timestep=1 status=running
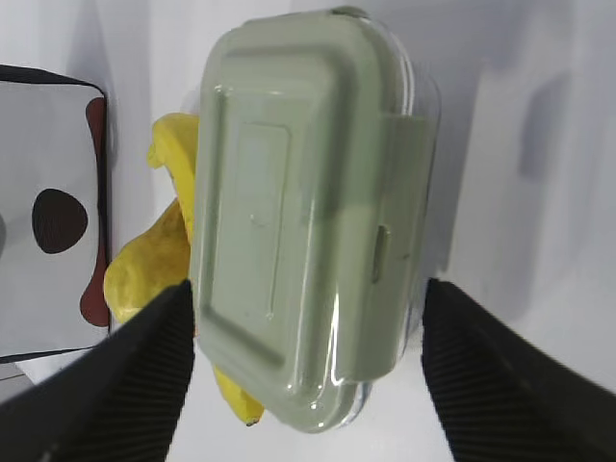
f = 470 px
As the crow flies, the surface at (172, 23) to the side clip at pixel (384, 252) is 0.26 m.
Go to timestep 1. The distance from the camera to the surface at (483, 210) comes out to 0.17 m.
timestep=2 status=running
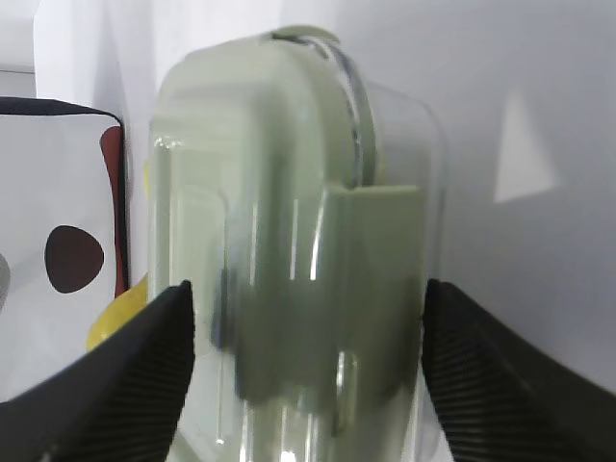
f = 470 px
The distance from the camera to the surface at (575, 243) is 0.11 m.
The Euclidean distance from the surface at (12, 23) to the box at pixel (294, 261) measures 1.00 m.
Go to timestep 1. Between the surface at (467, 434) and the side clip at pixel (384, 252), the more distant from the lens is the side clip at pixel (384, 252).
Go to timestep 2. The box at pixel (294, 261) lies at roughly 0.09 m from the camera.
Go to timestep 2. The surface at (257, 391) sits 0.10 m from the camera.
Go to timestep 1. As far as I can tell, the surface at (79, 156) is 0.40 m from the camera.
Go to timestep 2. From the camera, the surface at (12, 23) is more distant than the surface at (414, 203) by 0.76 m.
